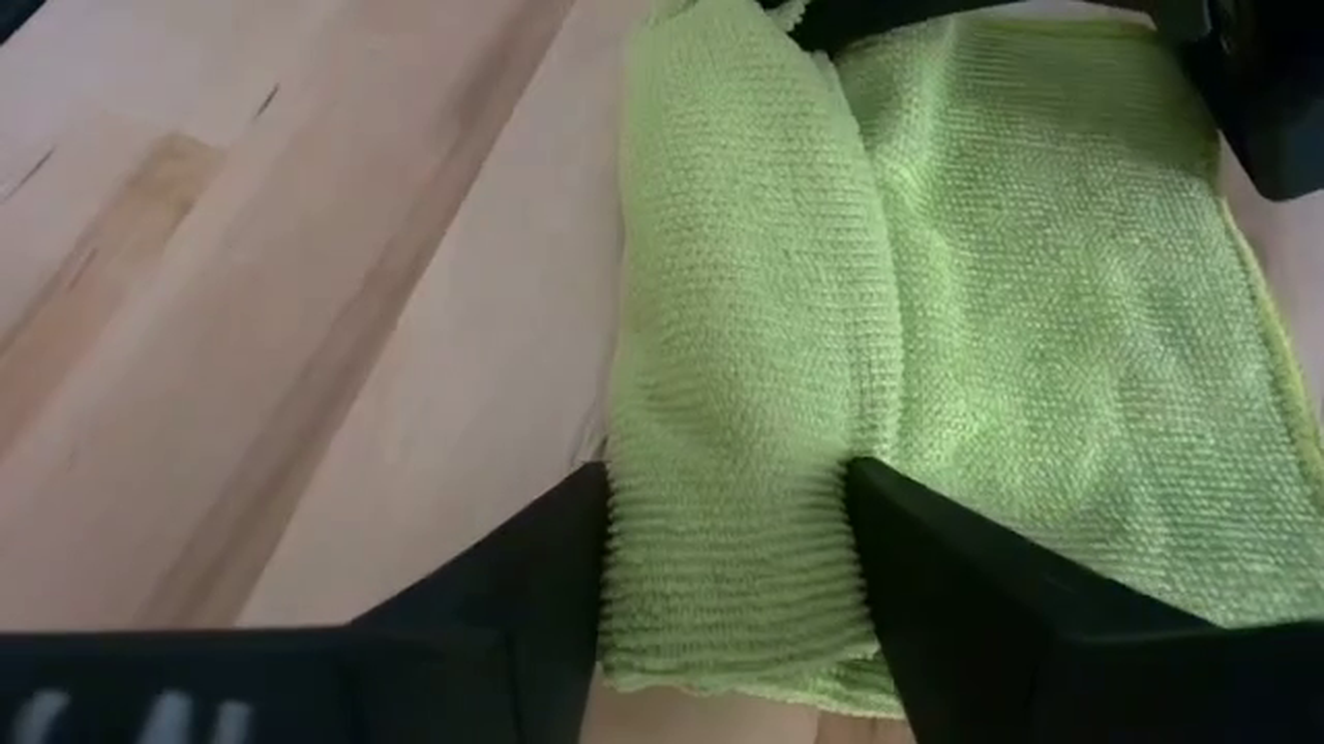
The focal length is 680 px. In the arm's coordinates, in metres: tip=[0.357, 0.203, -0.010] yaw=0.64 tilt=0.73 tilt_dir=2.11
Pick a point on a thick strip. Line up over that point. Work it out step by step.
Thick strip: pixel (747, 373)
Going straight down, the gripper lands at: (729, 488)
Gap right in the image ≈ 0.002 m
Gap up in the image ≈ 0.018 m
Image right, in the arm's axes = (cos(yaw), sin(yaw)) = (cos(0.64), sin(0.64)) = (0.802, 0.597)
Image up, in the arm's axes = (-sin(yaw), cos(yaw)) = (-0.597, 0.802)
Move = gap right × image right + gap up × image up = 0.002 × (0.802, 0.597) + 0.018 × (-0.597, 0.802) = (-0.009, 0.016) m
Goal = tip + move = (0.357, 0.203) + (-0.009, 0.016) = (0.348, 0.219) m
Distance to move = √((-0.009)² + 0.016²) = 0.018 m
Lined up before moving (within 0.02 m)? 0.018 < 0.02, so yes
